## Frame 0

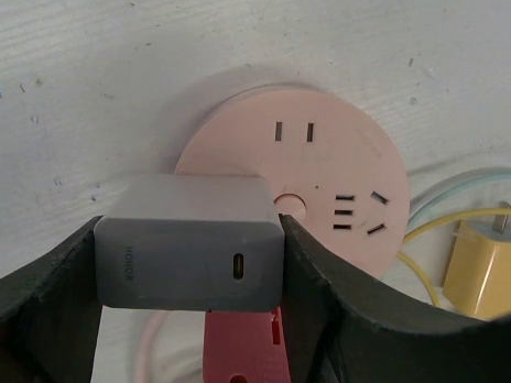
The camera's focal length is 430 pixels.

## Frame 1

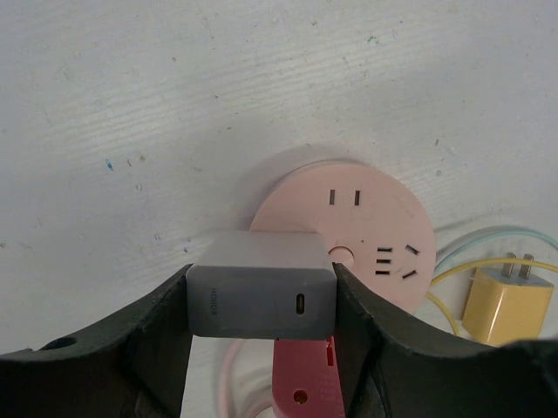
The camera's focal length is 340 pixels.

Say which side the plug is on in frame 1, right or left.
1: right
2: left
1: right
